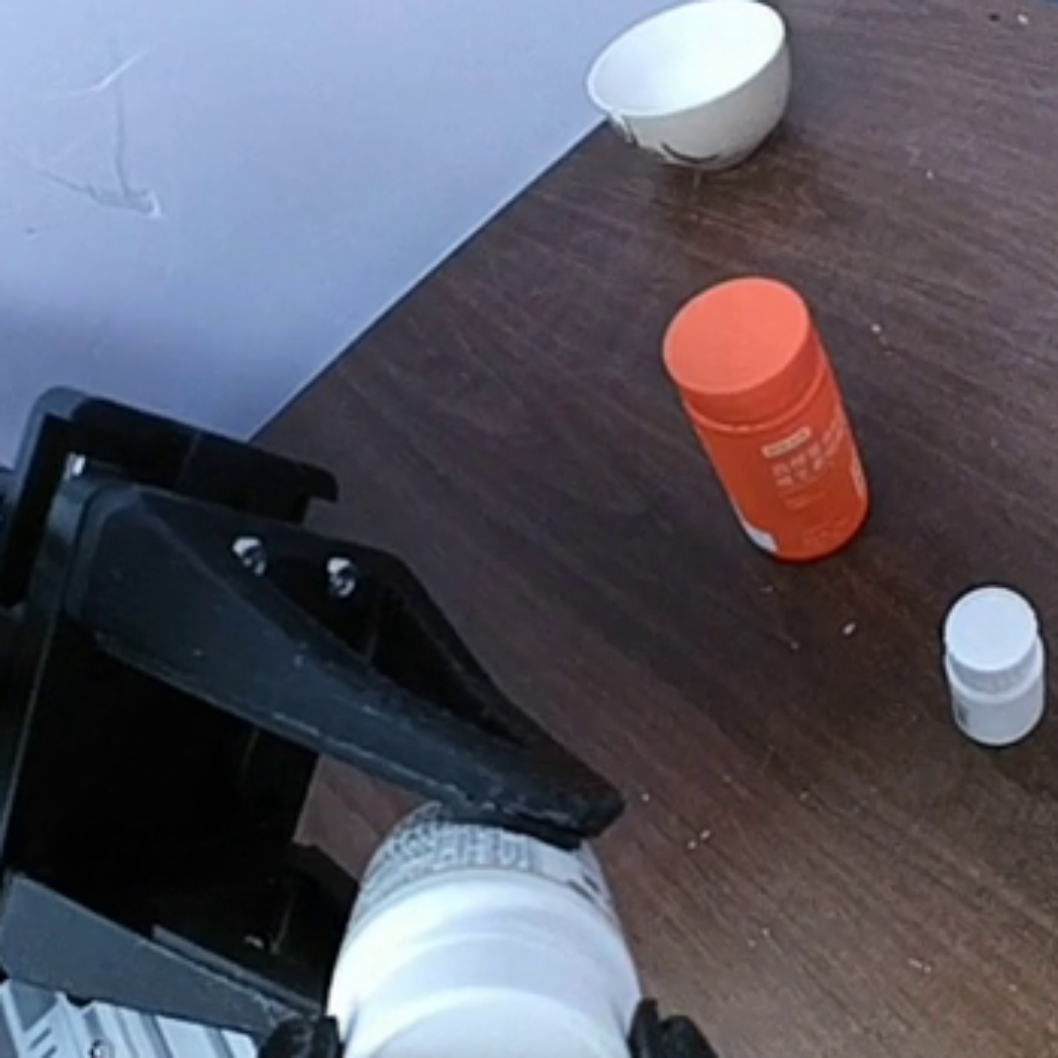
Q: Up or down: where is the lid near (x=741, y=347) in the image relative to the white bottle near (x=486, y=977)?
A: up
Q: Which way must the lid move to reach the white bottle, left or right?
A: left
Q: Relative to where the lid is, is the white bottle farther from the lens or closer to it?
A: closer
Q: Is the lid more than 6.4cm wide? Answer yes or no.
A: no
